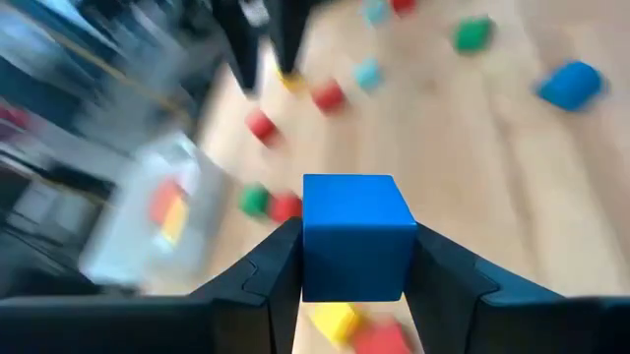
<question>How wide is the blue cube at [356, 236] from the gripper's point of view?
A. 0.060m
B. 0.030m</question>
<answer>B. 0.030m</answer>
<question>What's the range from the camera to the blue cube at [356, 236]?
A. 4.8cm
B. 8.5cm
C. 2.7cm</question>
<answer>B. 8.5cm</answer>
